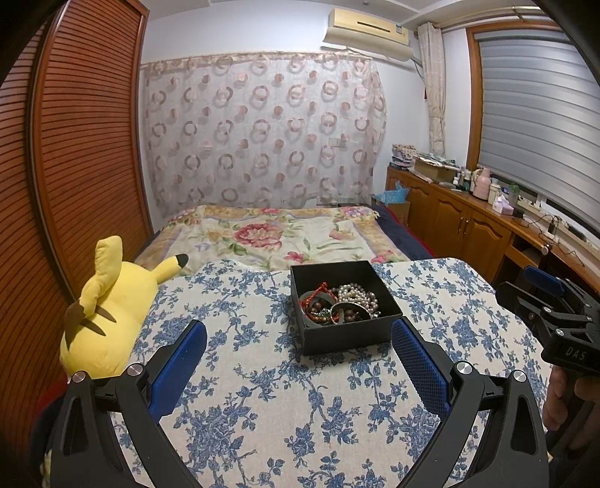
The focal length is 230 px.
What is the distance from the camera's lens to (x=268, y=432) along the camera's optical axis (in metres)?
0.187

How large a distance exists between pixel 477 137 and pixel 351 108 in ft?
3.933

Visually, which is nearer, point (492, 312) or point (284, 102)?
point (492, 312)

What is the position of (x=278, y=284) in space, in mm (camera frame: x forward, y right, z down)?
(404, -38, 51)

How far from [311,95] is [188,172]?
4.391ft

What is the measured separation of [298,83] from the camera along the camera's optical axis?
1.656m

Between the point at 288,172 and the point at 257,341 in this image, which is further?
the point at 288,172

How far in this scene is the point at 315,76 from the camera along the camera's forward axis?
5.363 feet

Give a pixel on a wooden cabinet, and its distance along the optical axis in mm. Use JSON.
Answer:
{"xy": [461, 222], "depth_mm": 1311}

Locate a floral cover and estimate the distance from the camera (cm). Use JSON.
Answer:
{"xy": [278, 237], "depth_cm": 119.4}

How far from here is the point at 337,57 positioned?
154.8 cm

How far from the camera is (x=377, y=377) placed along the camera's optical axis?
9.72 inches

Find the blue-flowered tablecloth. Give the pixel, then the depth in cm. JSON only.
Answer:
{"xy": [263, 394], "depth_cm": 22.7}

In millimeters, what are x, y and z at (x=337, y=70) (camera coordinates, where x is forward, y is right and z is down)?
(1615, 352, -1723)

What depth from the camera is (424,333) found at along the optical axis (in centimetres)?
30.1

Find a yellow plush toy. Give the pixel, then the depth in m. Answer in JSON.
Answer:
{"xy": [109, 312], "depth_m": 0.416}

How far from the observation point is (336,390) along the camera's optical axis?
9.19 inches

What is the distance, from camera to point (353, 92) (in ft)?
5.702

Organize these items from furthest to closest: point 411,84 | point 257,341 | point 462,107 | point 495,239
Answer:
point 411,84 > point 462,107 > point 495,239 > point 257,341

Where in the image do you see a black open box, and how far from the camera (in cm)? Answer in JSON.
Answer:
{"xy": [349, 338], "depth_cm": 26.9}

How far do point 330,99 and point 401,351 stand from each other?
2244mm

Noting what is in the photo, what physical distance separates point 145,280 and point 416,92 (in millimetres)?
2759
